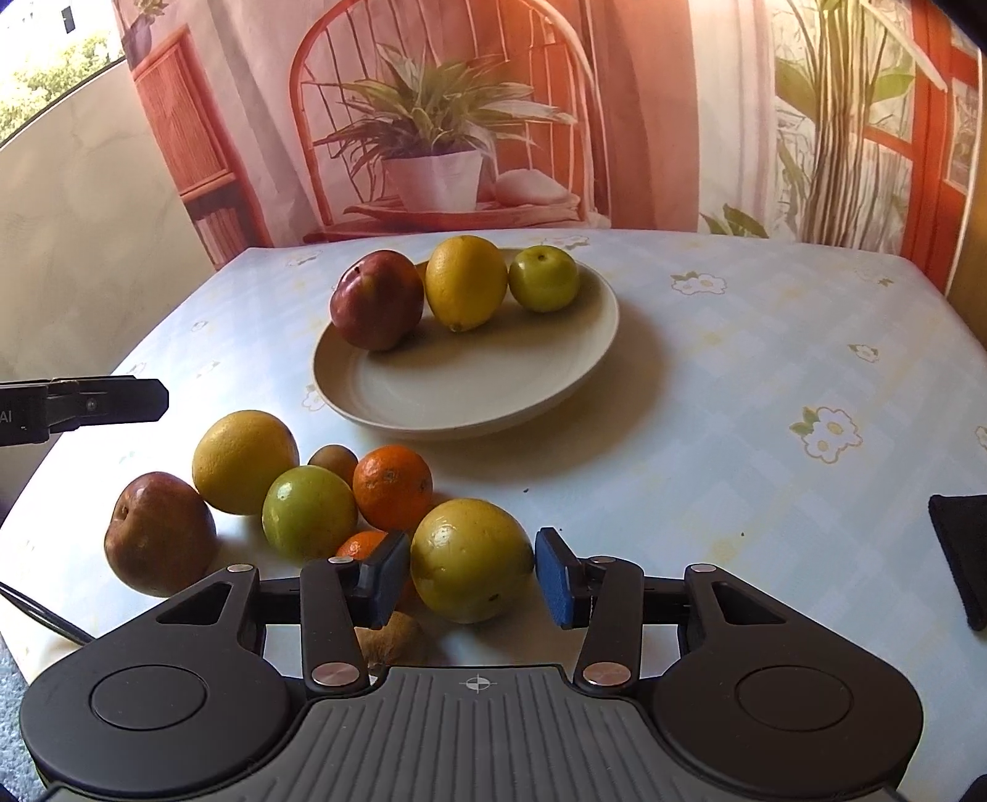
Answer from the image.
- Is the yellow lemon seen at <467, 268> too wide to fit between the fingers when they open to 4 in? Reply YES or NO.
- NO.
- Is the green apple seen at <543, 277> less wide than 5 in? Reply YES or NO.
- YES.
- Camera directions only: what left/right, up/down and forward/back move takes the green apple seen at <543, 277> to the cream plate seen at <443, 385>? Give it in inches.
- 2.5 in left, 2.8 in down, 0.1 in back.
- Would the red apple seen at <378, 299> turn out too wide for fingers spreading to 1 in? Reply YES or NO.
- YES.
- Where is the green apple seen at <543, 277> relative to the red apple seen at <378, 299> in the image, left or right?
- Right.
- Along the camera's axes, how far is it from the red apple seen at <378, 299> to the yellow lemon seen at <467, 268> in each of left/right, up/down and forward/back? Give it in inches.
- 2.2 in right, 0.7 in up, 0.1 in back.
